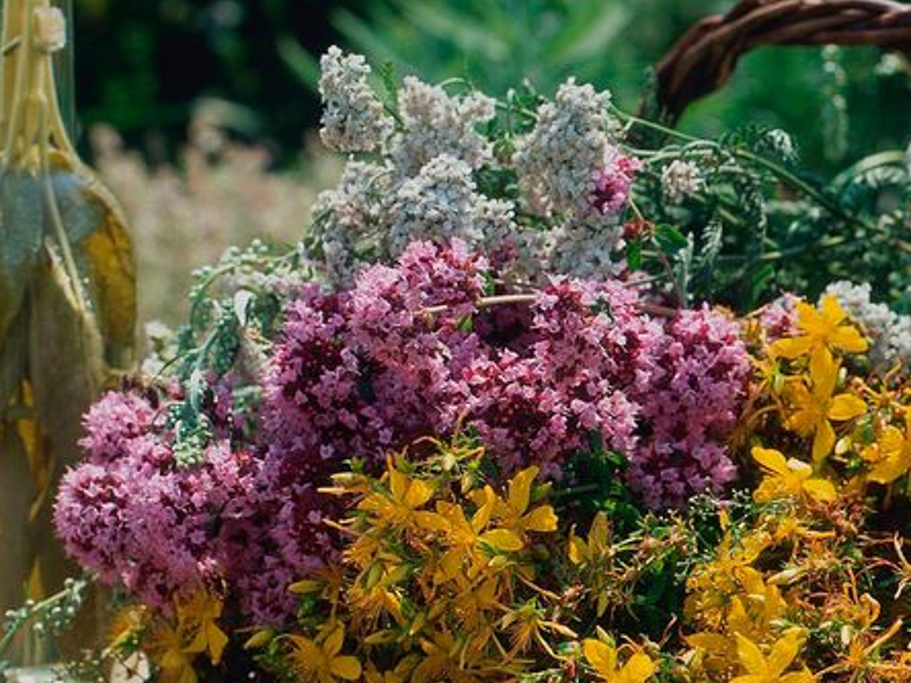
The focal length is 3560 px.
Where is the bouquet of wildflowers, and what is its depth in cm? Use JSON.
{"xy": [589, 495], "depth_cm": 89.7}
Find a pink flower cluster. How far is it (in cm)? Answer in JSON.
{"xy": [397, 400], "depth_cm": 87.9}
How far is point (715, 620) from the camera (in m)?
0.843
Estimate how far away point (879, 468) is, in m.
0.888
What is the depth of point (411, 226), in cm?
90.3
